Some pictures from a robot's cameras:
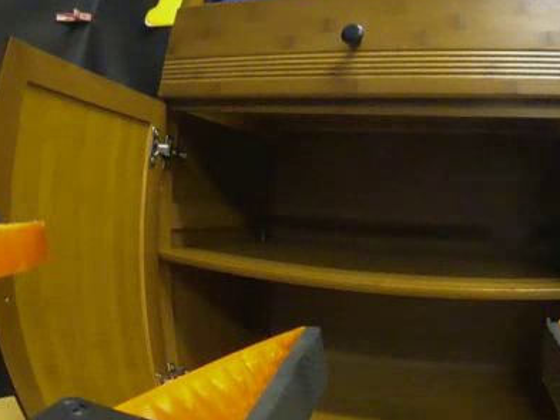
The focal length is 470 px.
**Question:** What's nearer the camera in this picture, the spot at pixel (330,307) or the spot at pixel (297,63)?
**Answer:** The spot at pixel (297,63)

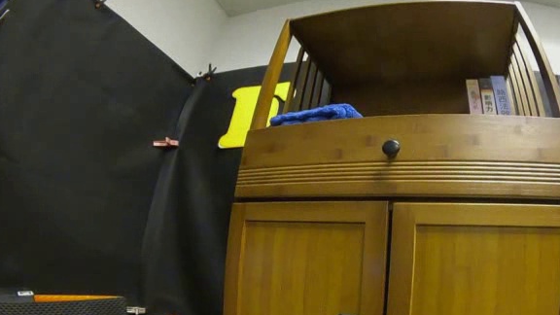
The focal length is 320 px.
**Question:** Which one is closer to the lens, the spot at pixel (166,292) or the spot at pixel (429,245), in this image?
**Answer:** The spot at pixel (429,245)

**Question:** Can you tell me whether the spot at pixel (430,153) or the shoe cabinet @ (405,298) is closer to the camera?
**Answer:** The shoe cabinet @ (405,298)

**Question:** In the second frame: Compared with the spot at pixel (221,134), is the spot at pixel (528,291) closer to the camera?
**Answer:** Yes

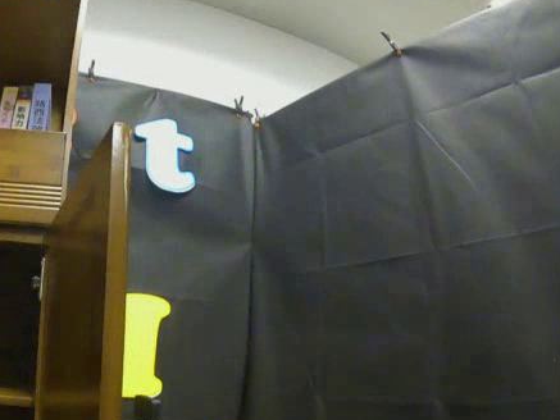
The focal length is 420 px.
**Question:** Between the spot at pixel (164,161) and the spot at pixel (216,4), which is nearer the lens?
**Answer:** The spot at pixel (164,161)

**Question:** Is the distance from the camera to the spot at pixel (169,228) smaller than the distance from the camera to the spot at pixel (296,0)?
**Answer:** Yes

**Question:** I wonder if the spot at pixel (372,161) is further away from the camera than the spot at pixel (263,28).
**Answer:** No

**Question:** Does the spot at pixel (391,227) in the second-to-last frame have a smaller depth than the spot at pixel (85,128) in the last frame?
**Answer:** Yes

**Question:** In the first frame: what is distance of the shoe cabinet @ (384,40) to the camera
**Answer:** ~47.0 centimetres

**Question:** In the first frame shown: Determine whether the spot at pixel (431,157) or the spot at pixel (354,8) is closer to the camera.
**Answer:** The spot at pixel (354,8)

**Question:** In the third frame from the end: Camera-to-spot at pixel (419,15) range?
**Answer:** ~45.3 centimetres

